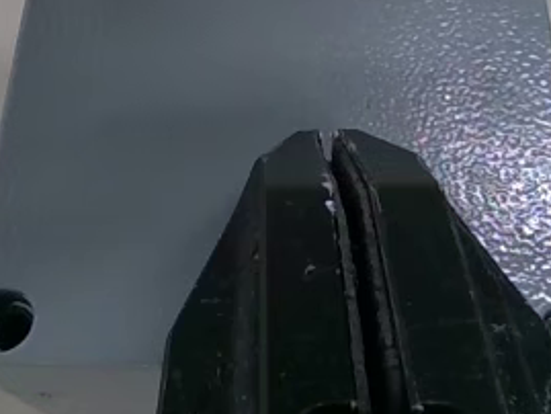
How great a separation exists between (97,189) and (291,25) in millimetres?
35

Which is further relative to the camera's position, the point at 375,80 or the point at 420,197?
the point at 375,80

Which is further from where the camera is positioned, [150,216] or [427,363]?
[150,216]

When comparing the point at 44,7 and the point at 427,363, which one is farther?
the point at 44,7

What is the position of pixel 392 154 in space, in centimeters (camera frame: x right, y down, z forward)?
(1.3, -0.6, 9.4)

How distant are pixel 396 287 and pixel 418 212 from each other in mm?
13

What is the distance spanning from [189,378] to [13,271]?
37mm

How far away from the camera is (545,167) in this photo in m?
0.10

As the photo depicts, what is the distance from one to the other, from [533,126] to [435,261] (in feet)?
0.15

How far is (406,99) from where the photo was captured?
107mm

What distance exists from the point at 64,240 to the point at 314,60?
0.131 feet

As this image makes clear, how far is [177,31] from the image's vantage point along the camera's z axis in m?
0.11

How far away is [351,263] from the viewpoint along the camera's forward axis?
7.5 cm

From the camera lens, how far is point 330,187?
8.6 cm

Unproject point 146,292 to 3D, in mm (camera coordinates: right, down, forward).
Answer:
(-15, 9, 92)

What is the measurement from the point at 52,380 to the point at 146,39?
44 millimetres

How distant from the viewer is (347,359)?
2.47 inches

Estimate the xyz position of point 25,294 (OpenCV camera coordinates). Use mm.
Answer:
(-28, 10, 92)

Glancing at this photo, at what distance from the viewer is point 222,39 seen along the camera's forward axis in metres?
0.11

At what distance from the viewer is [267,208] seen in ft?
0.26

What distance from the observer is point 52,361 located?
0.294ft
